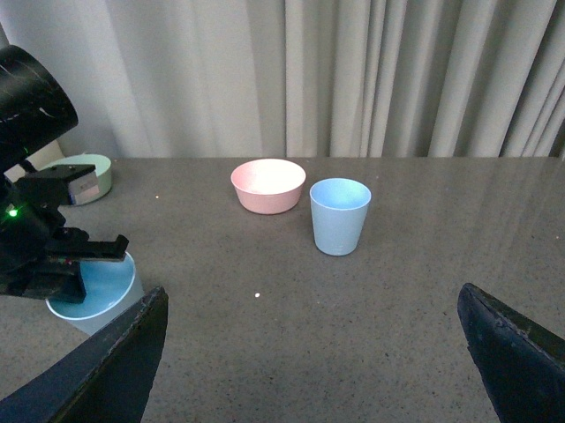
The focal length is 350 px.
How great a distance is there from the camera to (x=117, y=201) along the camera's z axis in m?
0.59

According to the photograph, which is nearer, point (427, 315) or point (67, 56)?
point (427, 315)

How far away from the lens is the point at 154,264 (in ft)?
1.50

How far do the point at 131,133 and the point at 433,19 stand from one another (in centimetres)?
59.8

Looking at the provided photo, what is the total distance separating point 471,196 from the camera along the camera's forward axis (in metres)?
0.59

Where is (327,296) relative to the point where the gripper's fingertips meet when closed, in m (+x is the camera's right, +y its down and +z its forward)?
(0.044, 0.071, 0.307)

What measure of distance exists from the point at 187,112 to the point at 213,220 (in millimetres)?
282

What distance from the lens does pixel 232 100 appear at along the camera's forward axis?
67.0cm

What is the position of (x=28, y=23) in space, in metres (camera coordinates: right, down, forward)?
(-0.440, -0.334, 0.605)

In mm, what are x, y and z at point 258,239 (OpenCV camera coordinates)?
(-35, 33, 498)

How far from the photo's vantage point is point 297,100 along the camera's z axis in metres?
0.66

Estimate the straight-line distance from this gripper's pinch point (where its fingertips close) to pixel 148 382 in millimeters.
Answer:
48

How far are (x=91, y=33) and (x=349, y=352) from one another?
65.0 centimetres

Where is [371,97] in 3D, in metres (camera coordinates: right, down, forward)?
(0.164, -0.220, 0.651)

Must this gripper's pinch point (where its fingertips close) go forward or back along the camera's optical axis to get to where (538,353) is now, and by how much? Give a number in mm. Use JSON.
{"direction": "back", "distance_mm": 28}

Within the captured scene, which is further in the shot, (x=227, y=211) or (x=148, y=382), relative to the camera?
(x=227, y=211)

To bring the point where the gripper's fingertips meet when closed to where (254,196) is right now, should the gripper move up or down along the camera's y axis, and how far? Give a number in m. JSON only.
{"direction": "up", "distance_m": 0.051}

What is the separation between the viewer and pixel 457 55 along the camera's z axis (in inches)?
24.34

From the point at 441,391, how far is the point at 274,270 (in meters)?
0.22

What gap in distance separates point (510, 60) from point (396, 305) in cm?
50.6

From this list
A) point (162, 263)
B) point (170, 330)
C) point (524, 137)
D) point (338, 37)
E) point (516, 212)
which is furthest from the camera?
point (524, 137)

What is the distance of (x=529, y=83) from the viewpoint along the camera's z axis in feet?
2.07

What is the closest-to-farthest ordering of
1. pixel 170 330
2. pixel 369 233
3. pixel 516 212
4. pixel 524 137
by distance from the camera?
pixel 170 330 < pixel 369 233 < pixel 516 212 < pixel 524 137

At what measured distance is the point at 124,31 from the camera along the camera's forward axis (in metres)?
0.60

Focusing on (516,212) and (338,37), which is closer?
(516,212)

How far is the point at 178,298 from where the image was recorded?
40.7 cm

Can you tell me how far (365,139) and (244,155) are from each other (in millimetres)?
252
